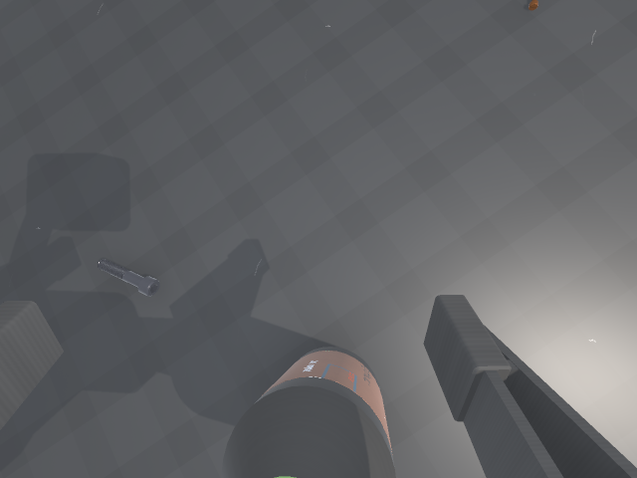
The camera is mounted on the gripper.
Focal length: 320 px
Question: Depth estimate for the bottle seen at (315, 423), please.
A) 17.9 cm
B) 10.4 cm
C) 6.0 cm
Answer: B

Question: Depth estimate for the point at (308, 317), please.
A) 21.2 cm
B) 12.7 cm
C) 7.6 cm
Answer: A

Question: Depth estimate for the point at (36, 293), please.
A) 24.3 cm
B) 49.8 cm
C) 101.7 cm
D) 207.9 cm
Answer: A

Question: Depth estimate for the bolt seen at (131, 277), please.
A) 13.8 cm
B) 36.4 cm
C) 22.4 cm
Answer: C

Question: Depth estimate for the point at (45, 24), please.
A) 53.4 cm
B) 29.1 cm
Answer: B

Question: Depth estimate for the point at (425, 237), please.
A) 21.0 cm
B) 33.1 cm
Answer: A

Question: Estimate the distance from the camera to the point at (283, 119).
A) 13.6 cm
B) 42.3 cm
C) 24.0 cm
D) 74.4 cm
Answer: C

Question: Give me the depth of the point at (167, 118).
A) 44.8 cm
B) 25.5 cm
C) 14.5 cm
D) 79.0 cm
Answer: B

